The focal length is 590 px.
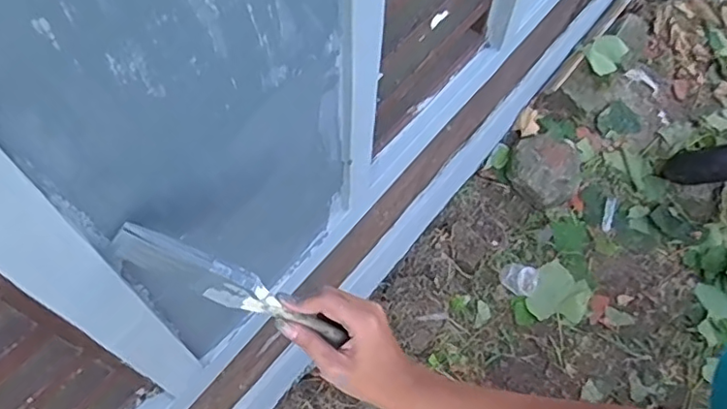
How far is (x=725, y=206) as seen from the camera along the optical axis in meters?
1.693

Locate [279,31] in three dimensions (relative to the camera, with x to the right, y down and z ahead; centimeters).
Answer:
(-6.8, -14.1, 47.9)

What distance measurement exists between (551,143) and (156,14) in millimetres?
1449

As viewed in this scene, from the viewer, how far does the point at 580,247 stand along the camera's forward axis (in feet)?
5.298

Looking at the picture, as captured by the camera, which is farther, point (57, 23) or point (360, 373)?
point (360, 373)

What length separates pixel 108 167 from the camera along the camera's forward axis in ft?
1.354

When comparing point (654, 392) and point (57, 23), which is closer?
point (57, 23)

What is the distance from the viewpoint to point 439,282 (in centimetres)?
151.1

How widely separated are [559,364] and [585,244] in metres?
0.348

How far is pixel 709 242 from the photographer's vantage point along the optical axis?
1634 millimetres

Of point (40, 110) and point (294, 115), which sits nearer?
point (40, 110)

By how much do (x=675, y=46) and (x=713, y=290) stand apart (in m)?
0.829

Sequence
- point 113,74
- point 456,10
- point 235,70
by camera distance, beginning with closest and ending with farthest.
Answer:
point 113,74 < point 235,70 < point 456,10

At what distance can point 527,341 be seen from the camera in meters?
1.499

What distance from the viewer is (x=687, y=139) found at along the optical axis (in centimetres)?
174.5

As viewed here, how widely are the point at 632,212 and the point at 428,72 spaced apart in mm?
1004

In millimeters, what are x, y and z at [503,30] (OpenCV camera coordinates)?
(244, -302, 1022)

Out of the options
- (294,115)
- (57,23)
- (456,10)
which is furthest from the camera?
(456,10)

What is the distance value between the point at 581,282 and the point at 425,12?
1.046 m

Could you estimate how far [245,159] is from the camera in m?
0.566

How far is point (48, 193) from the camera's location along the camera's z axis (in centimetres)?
37.7

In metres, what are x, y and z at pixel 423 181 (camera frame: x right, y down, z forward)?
(0.125, -0.048, 1.236)

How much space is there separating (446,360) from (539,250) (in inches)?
15.77
